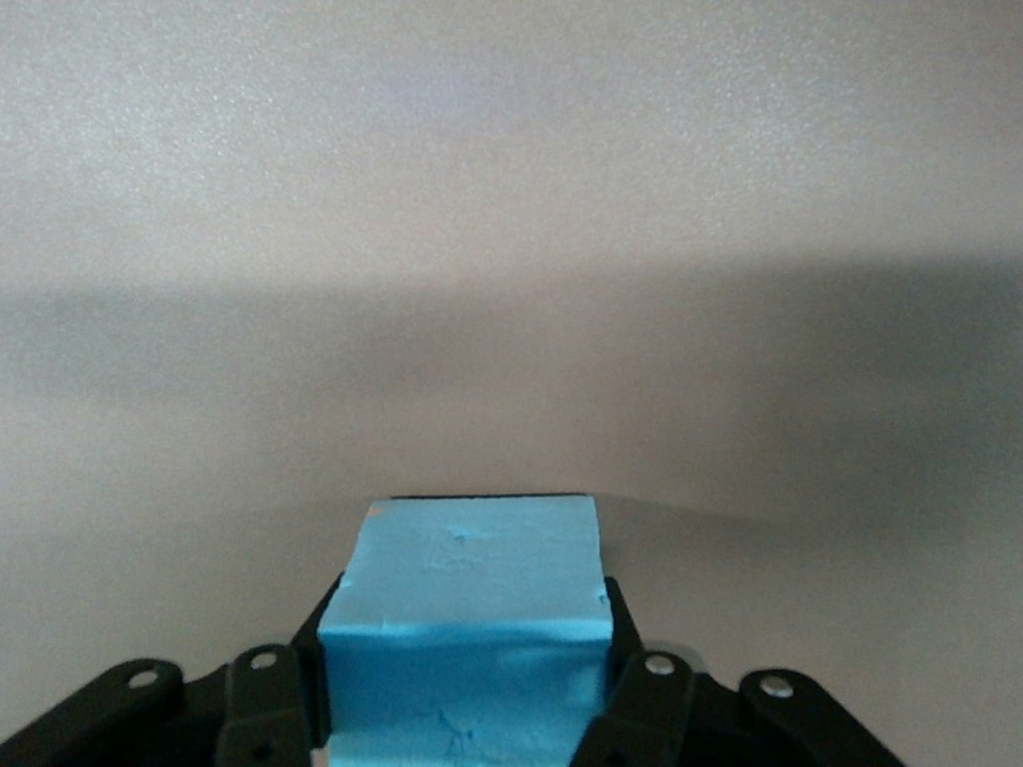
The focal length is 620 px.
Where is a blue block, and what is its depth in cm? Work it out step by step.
Pixel: (467, 627)
Edge pixels: (320, 631), (611, 631)
Size in the image = 611 - 320 = 291 px
True size ≈ 5.8 cm
Depth = focal length × true size / size in the image = 620 × 5.8 / 291 = 12.4 cm
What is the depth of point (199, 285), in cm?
16.1
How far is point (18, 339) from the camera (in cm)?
16.6
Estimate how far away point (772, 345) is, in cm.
16.4
